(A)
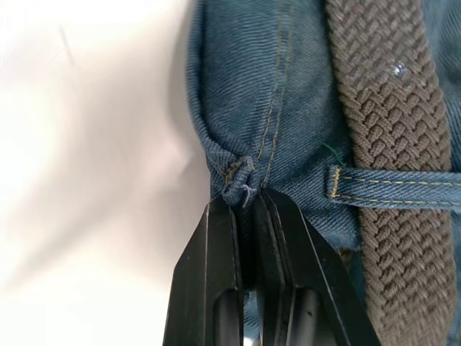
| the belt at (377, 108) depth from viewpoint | 97 mm |
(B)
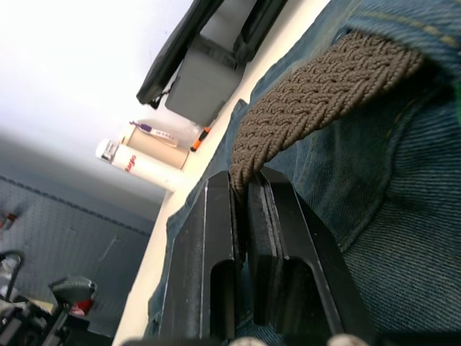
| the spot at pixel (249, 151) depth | 76 mm |
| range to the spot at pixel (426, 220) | 75 mm |
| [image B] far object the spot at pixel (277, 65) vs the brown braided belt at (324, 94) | the spot at pixel (277, 65) |
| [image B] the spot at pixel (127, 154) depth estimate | 751 mm |
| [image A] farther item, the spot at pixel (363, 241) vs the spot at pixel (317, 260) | the spot at pixel (363, 241) |
